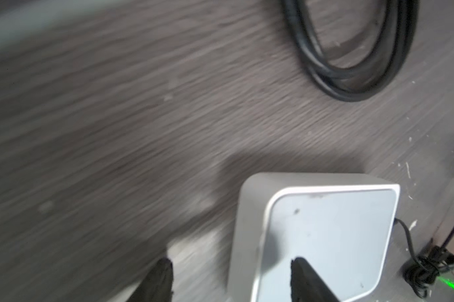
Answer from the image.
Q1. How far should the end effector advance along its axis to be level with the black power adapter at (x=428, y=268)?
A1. About 75 millimeters along the axis.

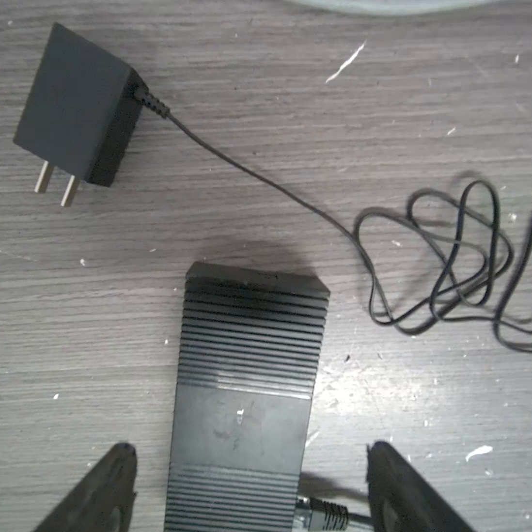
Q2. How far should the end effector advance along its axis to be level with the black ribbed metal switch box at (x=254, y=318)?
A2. About 64 millimeters along the axis.

